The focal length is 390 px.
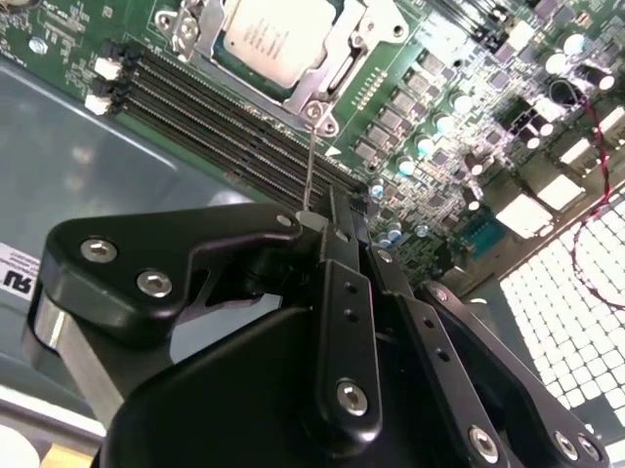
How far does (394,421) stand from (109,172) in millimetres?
176

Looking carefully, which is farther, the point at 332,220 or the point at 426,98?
the point at 426,98

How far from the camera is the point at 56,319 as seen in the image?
70mm

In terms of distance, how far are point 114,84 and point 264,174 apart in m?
0.087

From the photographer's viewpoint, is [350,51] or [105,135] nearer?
[350,51]

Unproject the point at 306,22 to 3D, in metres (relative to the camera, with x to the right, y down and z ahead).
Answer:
(-0.002, -0.093, 0.171)

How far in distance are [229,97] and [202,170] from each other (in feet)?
0.155

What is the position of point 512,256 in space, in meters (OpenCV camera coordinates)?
(0.107, 0.013, 0.205)

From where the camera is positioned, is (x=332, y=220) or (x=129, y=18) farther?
(x=129, y=18)

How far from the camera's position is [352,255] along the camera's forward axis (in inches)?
4.47

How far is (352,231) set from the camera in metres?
0.130

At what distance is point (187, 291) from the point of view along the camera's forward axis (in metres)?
0.074

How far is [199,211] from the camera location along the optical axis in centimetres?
9.7

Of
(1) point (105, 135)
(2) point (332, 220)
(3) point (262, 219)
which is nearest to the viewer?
(3) point (262, 219)

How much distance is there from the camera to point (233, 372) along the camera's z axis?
67 millimetres

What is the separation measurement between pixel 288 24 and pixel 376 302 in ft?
0.434

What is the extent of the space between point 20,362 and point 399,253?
0.651 feet

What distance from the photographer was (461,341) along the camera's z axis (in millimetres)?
105

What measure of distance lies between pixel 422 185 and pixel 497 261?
0.059 m

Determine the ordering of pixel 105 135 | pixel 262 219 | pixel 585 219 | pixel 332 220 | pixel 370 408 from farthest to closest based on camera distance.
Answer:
pixel 105 135
pixel 585 219
pixel 332 220
pixel 262 219
pixel 370 408

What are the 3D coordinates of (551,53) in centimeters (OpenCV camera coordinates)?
(10.8, -8.1, 17.2)

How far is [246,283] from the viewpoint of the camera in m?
0.108

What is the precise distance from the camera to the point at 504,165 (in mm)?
207
